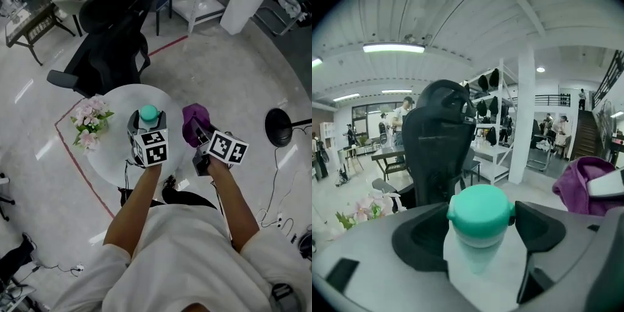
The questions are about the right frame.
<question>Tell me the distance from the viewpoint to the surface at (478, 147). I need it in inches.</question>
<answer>63.9</answer>
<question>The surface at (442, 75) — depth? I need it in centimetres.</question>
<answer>274.0</answer>
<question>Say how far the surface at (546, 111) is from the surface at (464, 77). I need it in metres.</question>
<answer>6.004</answer>
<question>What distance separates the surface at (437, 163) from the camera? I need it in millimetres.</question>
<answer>473</answer>
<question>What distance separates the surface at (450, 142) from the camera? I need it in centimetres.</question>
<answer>50.8</answer>
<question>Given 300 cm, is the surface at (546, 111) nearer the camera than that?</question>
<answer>No.</answer>
